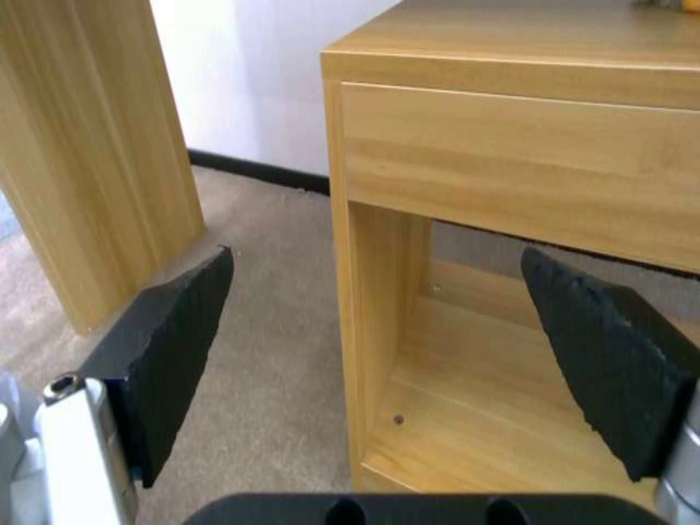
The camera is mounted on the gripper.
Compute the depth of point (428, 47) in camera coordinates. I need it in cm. Approx. 24.8 cm.
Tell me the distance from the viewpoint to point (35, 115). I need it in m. Approx. 0.672 m.
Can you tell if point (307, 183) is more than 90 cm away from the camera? Yes.
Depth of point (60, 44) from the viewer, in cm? Approx. 68.9 cm.
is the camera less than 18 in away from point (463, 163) Yes.
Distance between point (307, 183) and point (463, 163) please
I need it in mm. Approx. 978 mm.
